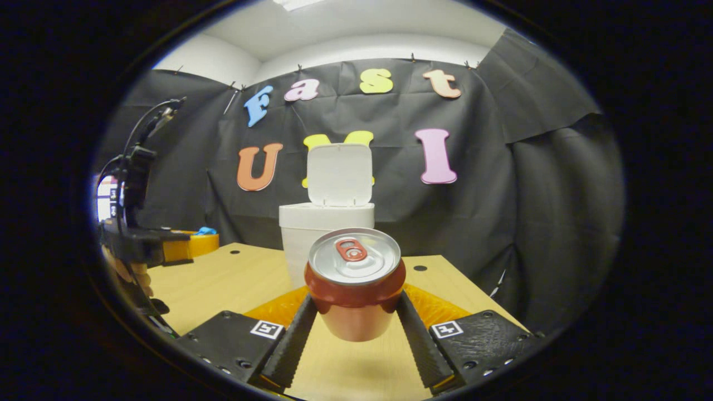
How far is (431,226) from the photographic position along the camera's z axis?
740 millimetres

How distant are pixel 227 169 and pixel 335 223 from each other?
0.97 meters

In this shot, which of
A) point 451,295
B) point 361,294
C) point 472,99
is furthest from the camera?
point 472,99

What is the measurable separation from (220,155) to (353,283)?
4.016 ft

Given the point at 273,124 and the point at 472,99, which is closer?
the point at 472,99

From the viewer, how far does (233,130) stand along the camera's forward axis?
33.58 inches

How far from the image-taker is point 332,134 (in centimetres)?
80.4

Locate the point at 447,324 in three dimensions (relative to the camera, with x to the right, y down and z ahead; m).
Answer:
(0.045, 0.068, 0.062)

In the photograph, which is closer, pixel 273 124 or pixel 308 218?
pixel 308 218

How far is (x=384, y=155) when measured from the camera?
0.77 meters

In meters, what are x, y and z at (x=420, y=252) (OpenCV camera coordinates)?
(0.280, 0.237, 0.760)

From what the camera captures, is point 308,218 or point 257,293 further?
point 257,293

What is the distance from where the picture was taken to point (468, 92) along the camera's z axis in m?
0.64

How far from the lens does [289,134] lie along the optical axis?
842 mm

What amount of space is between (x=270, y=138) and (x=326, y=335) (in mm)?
1029

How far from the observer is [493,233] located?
2.193 ft

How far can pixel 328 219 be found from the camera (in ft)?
1.04

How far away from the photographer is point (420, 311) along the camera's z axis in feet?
0.29

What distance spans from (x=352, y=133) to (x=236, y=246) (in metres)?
0.93

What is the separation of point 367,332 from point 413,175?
2.357 feet

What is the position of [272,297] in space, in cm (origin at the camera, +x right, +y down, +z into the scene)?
(-24.3, 29.0, 39.8)

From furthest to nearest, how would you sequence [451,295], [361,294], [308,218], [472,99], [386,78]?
1. [386,78]
2. [472,99]
3. [451,295]
4. [308,218]
5. [361,294]

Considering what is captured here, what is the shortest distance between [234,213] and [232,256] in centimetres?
32.5
